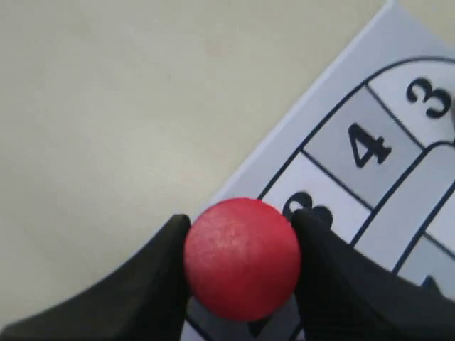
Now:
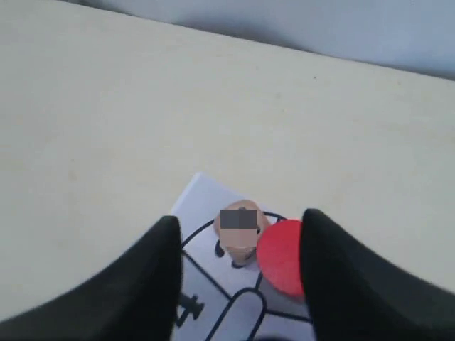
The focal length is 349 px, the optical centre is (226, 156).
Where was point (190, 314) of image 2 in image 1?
[374, 157]
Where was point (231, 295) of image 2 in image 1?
[425, 145]
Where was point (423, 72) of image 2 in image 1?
out of view
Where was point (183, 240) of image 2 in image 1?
[365, 80]
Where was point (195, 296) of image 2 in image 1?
[381, 138]
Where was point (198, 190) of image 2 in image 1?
[385, 30]
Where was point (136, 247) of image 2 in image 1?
on the gripper
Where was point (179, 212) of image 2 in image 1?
[361, 49]
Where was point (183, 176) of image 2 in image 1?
[366, 13]
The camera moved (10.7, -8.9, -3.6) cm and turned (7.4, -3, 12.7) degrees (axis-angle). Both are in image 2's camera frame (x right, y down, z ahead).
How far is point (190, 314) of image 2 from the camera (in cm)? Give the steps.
Match in image 1: (374, 157)
Lens distortion: small
With the camera's turn undone = (374, 157) rotated by (-7.4, 3, -12.7) degrees = (398, 167)
Disparity in x = 398 − 190 = 208 px
Pixels from centre = 398 − 226 = 172 px
Depth = (focal length × move right − pixels from centre × move ahead) ÷ disparity = (349 × 10.7 − 172 × (-3.6)) ÷ 208 = (3734.3 − (-619.2)) ÷ 208 = 4353.5 ÷ 208 = 20.9 cm
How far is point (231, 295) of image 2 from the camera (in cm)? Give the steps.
Match in image 1: (425, 145)
Lens distortion: small
With the camera's turn undone = (425, 145) rotated by (-7.4, 3, -12.7) degrees = (446, 143)
Disparity in x = 446 − 231 = 215 px
Pixels from centre = 446 − 226 = 220 px
Depth = (focal length × move right − pixels from centre × move ahead) ÷ disparity = (349 × 10.7 − 220 × (-3.6)) ÷ 215 = (3734.3 − (-792)) ÷ 215 = 4526.3 ÷ 215 = 21.1 cm
